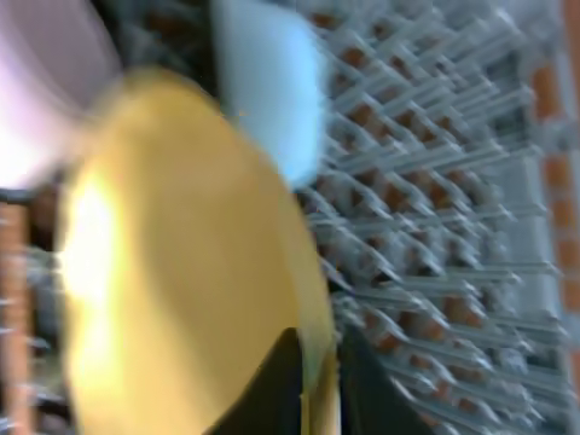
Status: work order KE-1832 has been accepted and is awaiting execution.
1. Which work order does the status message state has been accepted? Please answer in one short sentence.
The accepted work order is KE-1832.
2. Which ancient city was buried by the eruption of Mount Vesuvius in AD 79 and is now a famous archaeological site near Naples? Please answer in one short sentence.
The city was Pompeii.
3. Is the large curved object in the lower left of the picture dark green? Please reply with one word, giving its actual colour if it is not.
Yellow
4. I'd like the distance from the camera to the spot located at (268, 83).
0.209m.
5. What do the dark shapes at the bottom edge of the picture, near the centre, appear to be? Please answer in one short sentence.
They appear to be the tips of the gripper.
6. How far away does the spot at (500, 135) sit from the point where this was shot?
The depth is 0.402m.
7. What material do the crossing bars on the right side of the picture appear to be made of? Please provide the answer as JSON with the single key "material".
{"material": "metal"}
8. I'm wondering how far the spot at (351, 170) is from the spot located at (268, 83).
~0.150m
